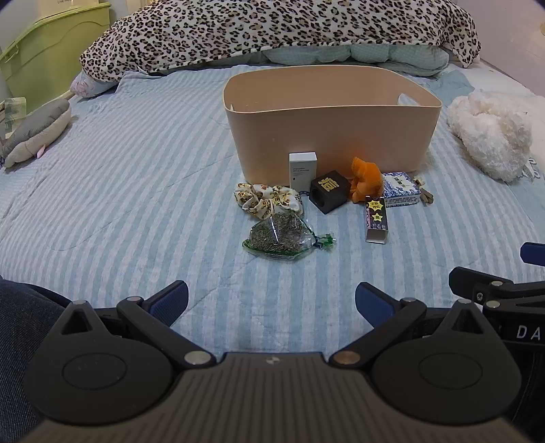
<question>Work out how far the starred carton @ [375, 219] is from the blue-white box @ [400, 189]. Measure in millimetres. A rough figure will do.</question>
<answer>74</answer>
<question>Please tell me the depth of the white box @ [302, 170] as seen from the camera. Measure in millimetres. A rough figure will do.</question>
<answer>293</answer>
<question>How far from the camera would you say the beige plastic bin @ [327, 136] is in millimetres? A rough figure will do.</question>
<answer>278</answer>
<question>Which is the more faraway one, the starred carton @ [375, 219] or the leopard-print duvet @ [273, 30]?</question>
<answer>leopard-print duvet</answer>
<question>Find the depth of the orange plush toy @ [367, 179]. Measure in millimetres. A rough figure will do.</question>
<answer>279</answer>
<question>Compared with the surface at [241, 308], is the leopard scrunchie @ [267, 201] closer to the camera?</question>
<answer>No</answer>
